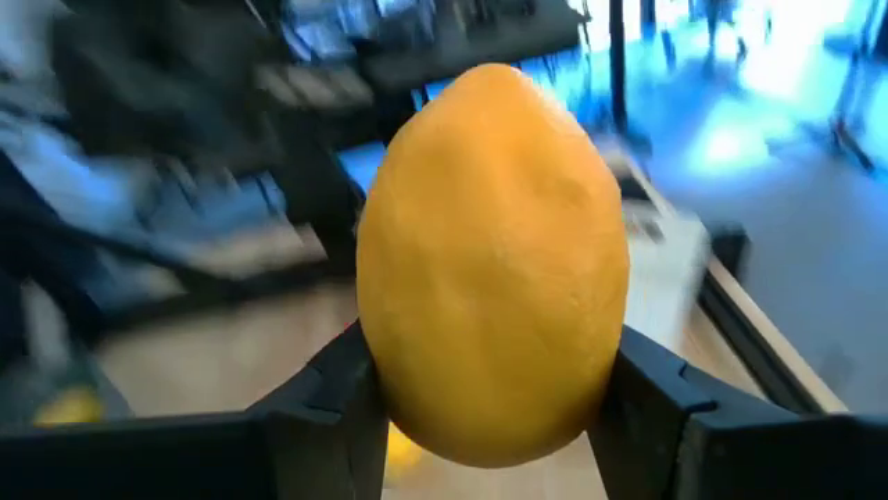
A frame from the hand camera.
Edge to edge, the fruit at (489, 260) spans five centimetres.
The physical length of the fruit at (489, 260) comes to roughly seven centimetres.
